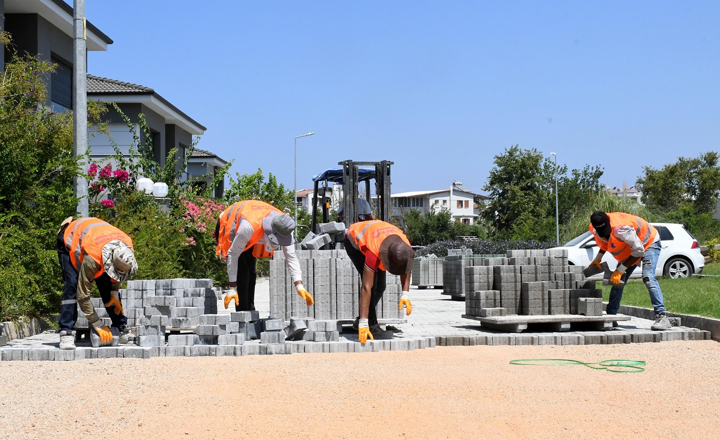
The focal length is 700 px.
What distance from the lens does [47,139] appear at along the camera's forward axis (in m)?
11.0

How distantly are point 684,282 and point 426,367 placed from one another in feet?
37.3

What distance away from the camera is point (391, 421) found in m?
4.82

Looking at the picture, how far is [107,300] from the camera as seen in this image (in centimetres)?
865

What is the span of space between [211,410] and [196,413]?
0.39 feet

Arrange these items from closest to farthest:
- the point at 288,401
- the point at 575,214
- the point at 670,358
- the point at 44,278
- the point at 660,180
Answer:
1. the point at 288,401
2. the point at 670,358
3. the point at 44,278
4. the point at 575,214
5. the point at 660,180

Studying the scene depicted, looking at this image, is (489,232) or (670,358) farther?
(489,232)

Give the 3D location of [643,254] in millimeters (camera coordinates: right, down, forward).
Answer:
(4063, 496, 10016)

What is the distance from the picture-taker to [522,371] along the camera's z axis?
6879 mm

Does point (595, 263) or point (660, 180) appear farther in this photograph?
point (660, 180)

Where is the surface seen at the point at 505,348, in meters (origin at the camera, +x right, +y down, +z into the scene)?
(1.82, 1.60, 8.71)

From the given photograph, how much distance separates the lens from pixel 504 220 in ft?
210

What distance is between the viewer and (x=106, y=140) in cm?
2470

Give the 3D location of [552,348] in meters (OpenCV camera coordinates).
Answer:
(2.41, 1.61, 8.76)

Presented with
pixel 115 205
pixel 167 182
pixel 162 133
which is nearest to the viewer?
pixel 115 205

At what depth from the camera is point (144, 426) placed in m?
4.77

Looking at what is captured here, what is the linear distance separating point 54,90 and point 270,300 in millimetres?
11289

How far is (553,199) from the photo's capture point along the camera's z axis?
56188mm

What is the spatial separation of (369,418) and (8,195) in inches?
293

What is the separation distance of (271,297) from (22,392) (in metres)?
4.71

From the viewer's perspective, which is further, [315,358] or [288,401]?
[315,358]

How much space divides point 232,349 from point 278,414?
3327 millimetres

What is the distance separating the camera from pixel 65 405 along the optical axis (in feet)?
17.9
